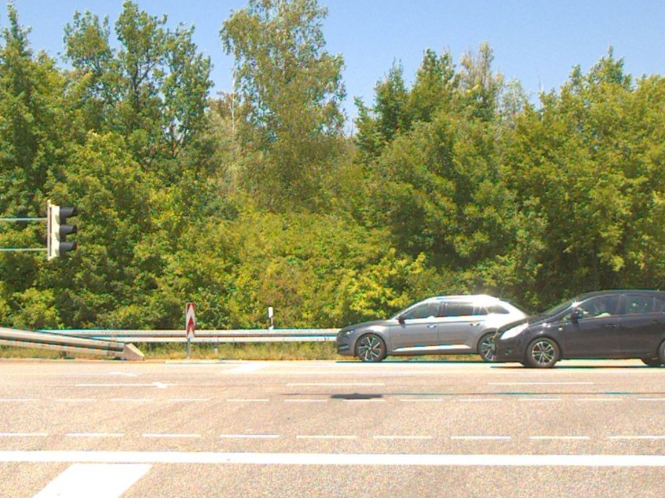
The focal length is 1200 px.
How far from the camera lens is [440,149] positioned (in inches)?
1313

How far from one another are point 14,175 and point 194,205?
5.91 metres

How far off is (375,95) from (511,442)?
29453 millimetres

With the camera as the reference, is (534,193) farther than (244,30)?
No

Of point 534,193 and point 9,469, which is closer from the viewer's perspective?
point 9,469

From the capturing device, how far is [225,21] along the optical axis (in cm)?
4616

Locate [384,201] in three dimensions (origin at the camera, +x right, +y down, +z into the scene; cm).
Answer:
(162, -141, 3776)

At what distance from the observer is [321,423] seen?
37.7 feet

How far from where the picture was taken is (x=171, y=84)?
40.1 meters

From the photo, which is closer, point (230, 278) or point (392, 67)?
point (230, 278)

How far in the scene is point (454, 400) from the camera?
14.0 meters

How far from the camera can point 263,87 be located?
4354cm

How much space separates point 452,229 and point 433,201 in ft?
3.00

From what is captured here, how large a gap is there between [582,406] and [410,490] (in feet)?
18.4

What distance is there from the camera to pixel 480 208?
33.0m

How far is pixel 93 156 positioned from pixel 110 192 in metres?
1.91

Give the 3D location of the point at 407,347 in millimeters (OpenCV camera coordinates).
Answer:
(1763, 2210, 28073)

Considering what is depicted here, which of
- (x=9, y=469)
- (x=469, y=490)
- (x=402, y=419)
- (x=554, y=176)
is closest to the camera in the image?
(x=469, y=490)

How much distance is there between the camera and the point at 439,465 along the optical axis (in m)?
8.91

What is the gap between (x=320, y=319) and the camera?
3497 cm

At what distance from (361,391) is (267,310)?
62.6 feet

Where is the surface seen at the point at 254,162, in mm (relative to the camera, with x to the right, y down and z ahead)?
(-2853, -3041, 43975)

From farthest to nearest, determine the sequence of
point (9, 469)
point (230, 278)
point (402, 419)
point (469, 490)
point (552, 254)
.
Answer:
point (552, 254) → point (230, 278) → point (402, 419) → point (9, 469) → point (469, 490)
